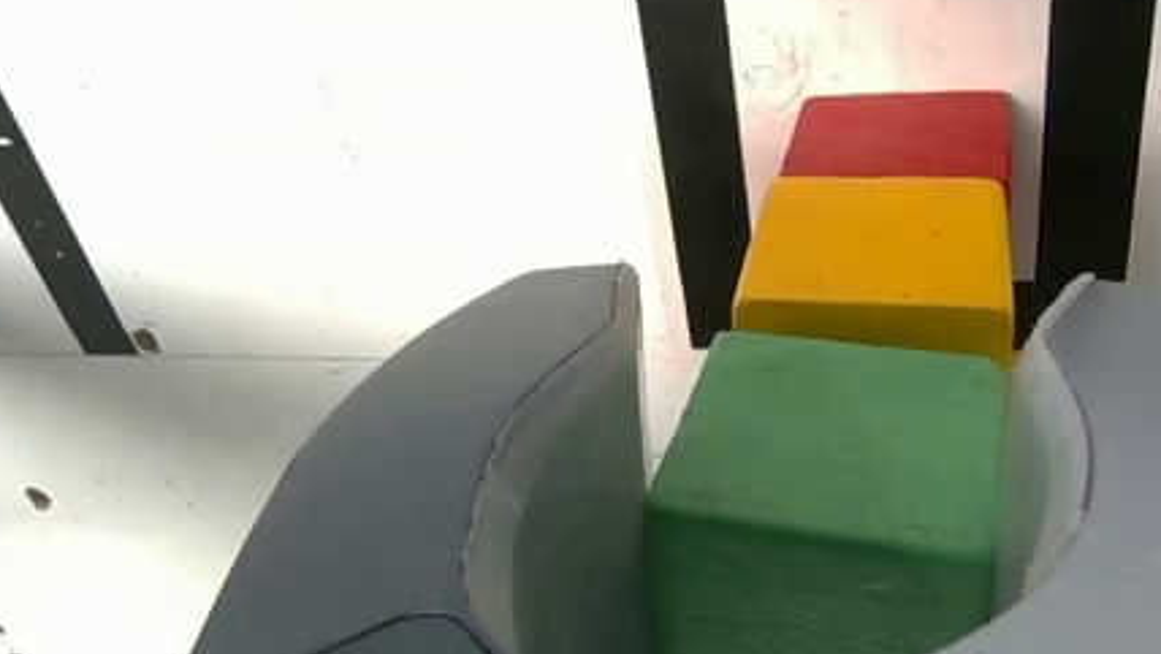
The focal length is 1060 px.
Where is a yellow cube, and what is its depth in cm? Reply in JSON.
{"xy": [874, 264], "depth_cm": 16.0}
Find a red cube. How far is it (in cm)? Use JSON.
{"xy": [901, 134], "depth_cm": 19.8}
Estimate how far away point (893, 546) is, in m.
0.106
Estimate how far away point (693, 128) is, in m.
0.228
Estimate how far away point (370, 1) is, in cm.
22.9
